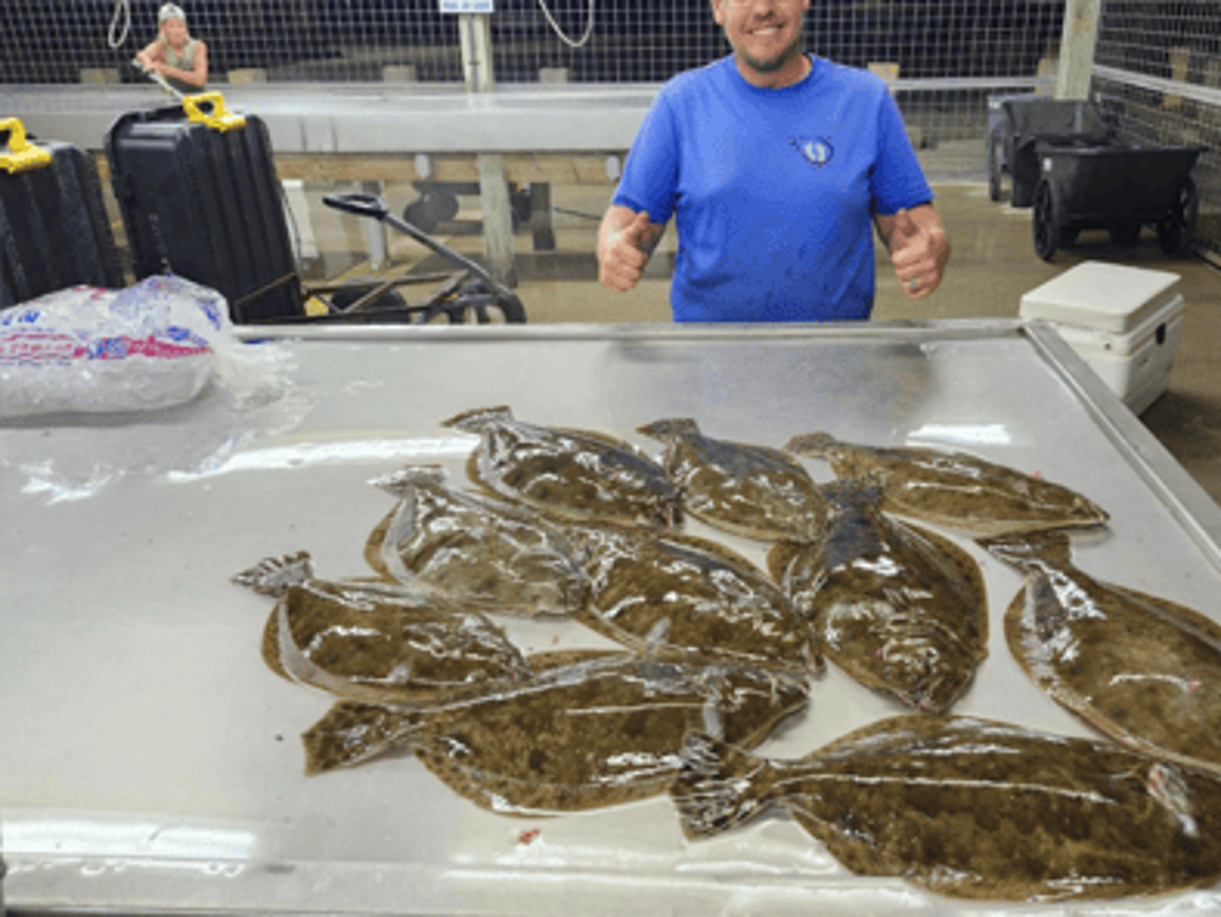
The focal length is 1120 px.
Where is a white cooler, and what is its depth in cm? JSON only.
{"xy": [1117, 323], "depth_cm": 239.0}
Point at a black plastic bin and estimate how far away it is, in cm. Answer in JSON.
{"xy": [206, 202], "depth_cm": 247.0}
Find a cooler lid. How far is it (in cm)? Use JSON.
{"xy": [1101, 295], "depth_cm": 246.2}
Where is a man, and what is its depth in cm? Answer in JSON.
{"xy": [773, 165], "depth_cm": 174.0}
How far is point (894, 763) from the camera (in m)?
0.893
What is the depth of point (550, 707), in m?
0.932
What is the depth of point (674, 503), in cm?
116.7
